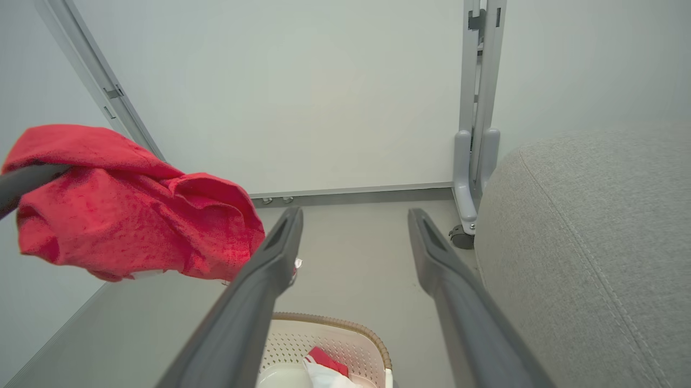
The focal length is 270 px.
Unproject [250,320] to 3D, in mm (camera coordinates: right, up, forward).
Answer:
(-24, -33, 67)

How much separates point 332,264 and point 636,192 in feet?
1.953

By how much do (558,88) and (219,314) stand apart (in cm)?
78.5

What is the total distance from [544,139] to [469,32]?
0.316m

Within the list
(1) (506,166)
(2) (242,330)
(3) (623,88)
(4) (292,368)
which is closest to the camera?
(2) (242,330)

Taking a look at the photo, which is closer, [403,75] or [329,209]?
[403,75]

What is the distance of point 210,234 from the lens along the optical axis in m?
0.227

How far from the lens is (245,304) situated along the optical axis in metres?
0.069

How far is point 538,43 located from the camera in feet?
1.799

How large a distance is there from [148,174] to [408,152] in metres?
0.648

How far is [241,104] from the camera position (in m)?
0.748

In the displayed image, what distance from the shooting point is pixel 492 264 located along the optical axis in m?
0.405

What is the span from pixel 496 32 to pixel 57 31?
1.036 m

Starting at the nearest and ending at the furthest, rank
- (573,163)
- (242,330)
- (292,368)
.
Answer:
(242,330), (573,163), (292,368)

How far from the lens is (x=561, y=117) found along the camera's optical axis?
62.3 cm

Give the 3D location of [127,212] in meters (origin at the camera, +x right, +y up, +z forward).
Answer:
(-0.155, -0.015, 0.185)

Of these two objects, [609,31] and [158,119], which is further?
[158,119]

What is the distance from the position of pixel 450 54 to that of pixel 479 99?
13.2 cm

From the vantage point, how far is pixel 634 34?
50.3 centimetres

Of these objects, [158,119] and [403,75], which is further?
[158,119]

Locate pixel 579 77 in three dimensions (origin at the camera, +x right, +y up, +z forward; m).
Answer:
(0.522, 0.256, 0.569)

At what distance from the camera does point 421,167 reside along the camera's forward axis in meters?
0.771

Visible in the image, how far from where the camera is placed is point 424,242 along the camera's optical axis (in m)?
0.089
